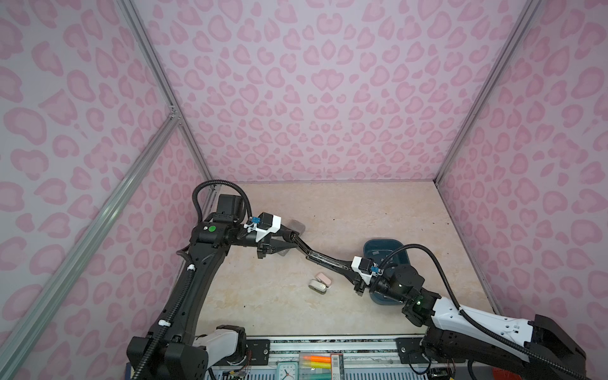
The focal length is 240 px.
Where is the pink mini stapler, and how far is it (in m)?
(322, 278), 0.877 m
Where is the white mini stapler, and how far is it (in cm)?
(315, 285), 86.4 cm
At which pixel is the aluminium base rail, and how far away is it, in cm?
(393, 357), 74.0 cm
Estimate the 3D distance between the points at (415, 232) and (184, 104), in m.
1.098
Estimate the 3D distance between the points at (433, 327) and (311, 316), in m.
0.393
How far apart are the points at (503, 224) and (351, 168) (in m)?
0.657
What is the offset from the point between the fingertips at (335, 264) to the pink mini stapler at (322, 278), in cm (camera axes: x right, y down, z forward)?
-3.0, 9.8, 17.7
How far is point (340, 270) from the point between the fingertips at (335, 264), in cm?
2.4
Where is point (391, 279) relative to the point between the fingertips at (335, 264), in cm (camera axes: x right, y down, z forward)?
13.3, 1.2, -10.0
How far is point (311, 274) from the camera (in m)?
0.916
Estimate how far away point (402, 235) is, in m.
1.027
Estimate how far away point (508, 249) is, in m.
0.842
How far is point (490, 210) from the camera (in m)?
0.928
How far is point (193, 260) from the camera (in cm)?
46.9
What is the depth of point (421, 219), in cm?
108.1
